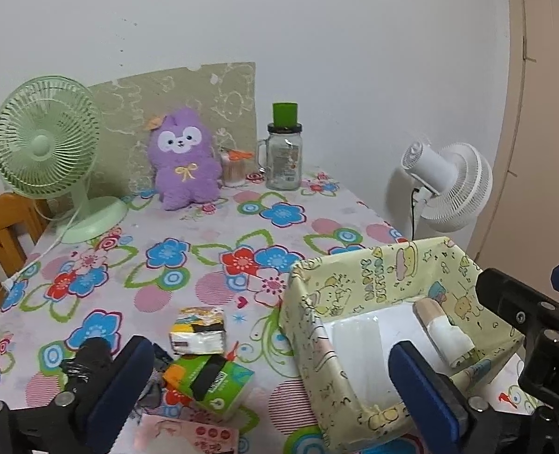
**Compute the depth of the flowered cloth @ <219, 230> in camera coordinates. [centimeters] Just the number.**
48.2

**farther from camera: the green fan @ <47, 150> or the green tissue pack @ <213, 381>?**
green fan

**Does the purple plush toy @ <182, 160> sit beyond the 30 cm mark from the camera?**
Yes.

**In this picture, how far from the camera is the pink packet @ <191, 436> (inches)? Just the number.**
7.3

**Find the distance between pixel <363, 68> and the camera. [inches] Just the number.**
26.5

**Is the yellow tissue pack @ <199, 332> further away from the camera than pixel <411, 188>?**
No.

